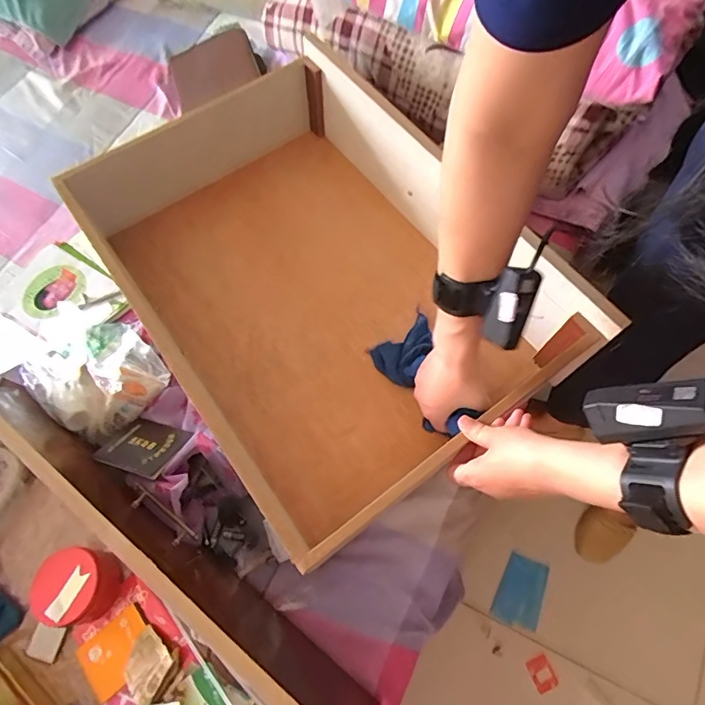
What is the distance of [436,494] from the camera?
580mm

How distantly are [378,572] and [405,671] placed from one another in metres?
0.111

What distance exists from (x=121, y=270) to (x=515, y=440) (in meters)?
0.511

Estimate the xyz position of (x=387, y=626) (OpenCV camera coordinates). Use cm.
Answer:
(3.9, 30.4, 52.5)

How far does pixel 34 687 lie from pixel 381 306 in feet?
1.913

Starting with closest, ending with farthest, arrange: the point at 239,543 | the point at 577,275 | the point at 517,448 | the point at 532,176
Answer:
the point at 532,176 < the point at 517,448 < the point at 577,275 < the point at 239,543

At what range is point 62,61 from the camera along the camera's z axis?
1.021 metres

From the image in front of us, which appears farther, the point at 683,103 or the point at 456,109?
the point at 683,103

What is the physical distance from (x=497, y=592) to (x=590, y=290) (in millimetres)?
720

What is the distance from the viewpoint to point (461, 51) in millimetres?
656

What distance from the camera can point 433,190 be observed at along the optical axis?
0.671m

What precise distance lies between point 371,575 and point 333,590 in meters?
0.045

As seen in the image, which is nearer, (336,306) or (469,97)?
(469,97)

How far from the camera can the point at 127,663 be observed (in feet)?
1.596

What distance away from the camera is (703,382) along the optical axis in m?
0.278

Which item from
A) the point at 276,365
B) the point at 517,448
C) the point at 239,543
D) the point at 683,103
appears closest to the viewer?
the point at 517,448

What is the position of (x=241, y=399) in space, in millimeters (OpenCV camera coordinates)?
(-143, 60, 608)

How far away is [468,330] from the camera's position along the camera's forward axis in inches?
17.83

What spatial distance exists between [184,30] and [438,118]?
684 mm

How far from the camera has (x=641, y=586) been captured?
94.8 cm

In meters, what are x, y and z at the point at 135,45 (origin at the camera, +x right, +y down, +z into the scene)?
(-0.480, -0.679, 1.046)

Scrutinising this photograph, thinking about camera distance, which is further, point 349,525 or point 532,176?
point 349,525

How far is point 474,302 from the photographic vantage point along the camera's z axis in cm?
43.5
